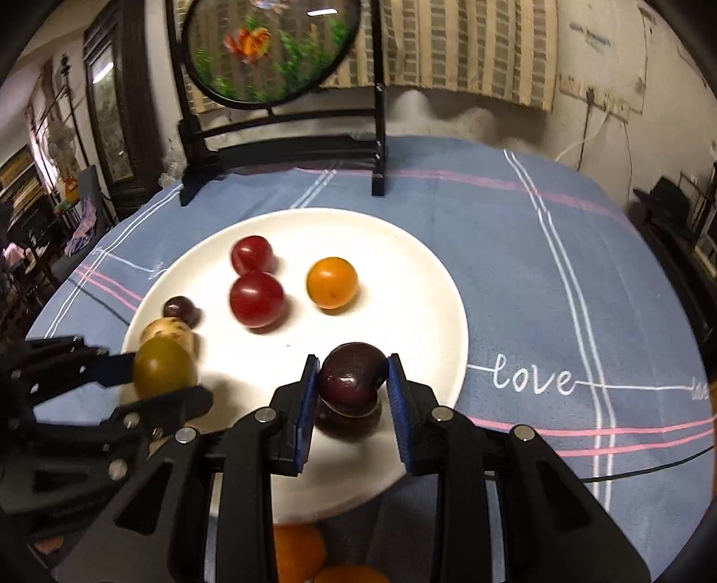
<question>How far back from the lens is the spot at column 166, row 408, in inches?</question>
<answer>3.6in.</answer>
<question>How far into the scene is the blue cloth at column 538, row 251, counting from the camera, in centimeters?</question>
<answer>23.2cm.</answer>
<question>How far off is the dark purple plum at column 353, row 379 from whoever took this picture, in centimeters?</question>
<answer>10.1cm.</answer>
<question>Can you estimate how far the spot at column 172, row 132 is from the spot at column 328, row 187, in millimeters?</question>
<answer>1382mm.</answer>
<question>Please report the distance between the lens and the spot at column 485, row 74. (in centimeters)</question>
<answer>54.5cm.</answer>
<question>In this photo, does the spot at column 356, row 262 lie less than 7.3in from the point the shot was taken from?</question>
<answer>No.</answer>
